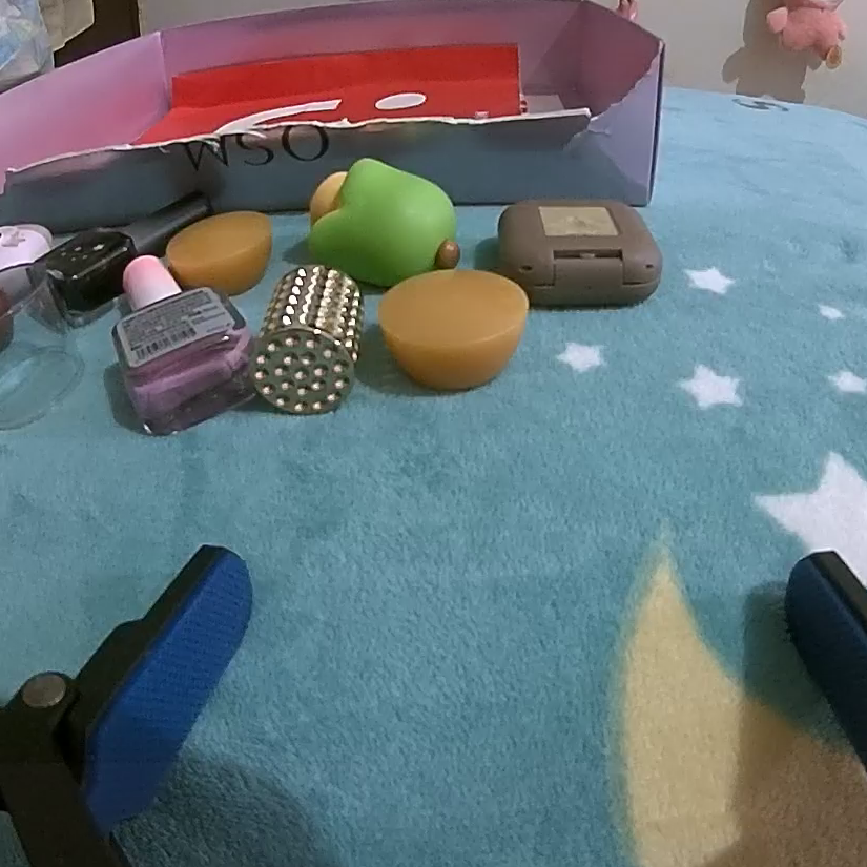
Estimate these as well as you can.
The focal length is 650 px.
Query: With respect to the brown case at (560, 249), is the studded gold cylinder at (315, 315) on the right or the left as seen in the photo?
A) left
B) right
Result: A)
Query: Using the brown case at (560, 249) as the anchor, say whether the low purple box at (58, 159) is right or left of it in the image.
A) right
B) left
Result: B)
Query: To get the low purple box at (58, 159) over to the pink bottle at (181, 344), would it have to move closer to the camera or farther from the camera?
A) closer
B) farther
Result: A)
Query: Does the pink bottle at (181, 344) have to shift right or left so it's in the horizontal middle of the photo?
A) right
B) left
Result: A)
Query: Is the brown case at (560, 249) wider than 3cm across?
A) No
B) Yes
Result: B)
